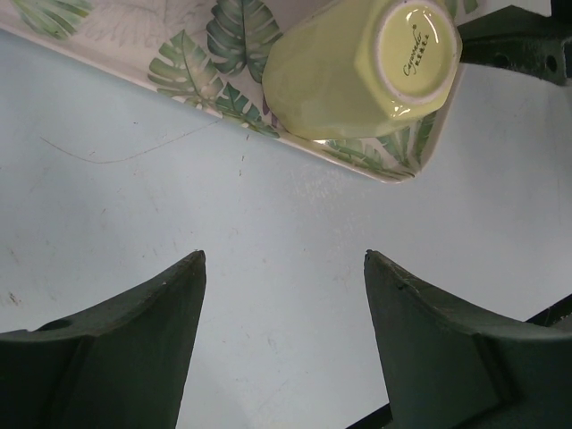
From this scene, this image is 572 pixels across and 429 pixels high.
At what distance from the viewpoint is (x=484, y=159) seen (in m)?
0.341

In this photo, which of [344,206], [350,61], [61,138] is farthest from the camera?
[344,206]

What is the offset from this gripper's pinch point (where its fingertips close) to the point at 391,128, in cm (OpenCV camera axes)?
(5.6, -6.5, 3.5)

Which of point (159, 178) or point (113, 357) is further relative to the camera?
point (159, 178)

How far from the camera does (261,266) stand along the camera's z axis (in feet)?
0.911

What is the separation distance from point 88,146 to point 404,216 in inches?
10.11

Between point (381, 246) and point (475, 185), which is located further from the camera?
point (475, 185)

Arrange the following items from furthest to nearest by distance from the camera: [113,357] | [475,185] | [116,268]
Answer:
[475,185], [116,268], [113,357]

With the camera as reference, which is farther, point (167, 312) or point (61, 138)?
point (61, 138)

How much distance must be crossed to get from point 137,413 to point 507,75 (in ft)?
1.303

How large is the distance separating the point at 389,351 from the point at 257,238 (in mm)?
171

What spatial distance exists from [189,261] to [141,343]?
0.153ft

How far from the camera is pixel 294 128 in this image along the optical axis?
25.0cm

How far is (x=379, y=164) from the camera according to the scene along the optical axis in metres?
0.297

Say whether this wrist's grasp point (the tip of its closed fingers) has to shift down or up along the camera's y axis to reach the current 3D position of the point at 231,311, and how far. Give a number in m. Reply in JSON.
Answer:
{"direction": "down", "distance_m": 0.057}

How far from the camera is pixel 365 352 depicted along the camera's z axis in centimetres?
32.7

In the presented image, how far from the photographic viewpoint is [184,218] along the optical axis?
25.1 centimetres

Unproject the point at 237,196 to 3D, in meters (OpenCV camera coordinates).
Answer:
(-0.039, -0.016, 0.262)

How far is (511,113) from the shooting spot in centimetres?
34.3

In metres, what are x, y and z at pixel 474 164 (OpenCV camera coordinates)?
(0.179, -0.051, 0.337)

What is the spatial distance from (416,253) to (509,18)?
20.2 cm

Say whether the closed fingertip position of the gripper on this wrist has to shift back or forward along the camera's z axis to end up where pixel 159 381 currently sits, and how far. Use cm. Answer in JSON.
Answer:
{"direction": "back", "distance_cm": 5.2}

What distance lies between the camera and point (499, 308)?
38.1cm

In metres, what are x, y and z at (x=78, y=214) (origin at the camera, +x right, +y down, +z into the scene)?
(-0.139, -0.002, 0.227)

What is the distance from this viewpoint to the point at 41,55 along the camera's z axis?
20.6 cm

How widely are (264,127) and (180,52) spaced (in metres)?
0.073

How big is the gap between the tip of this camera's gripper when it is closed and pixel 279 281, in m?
0.140
